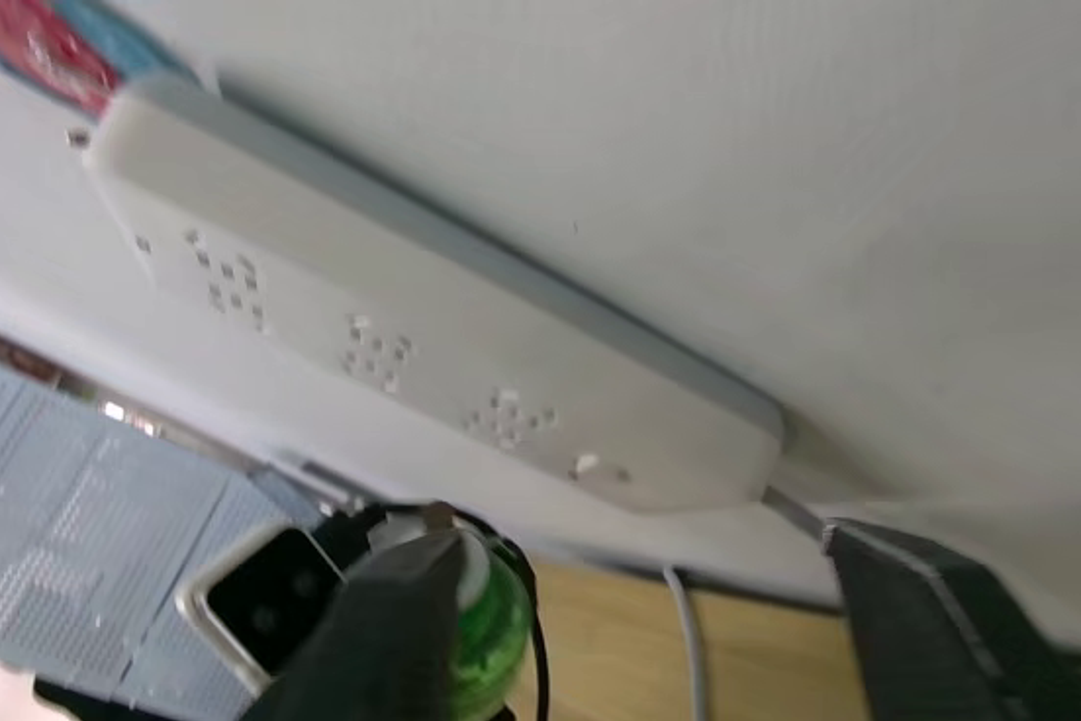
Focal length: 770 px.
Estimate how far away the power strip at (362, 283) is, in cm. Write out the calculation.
Physical size ~ 17.2 cm
Edge pixels: (90, 141), (762, 493)
Size in the image = sqrt((762 - 90)**2 + (493 - 141)**2) = 759 px
Distance = focal length * physical size / size in the image = 770 * 17.2 / 759 = 17.4 cm
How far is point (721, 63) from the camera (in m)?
0.106
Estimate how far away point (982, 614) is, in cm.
7.3
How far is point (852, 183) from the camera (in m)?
0.117
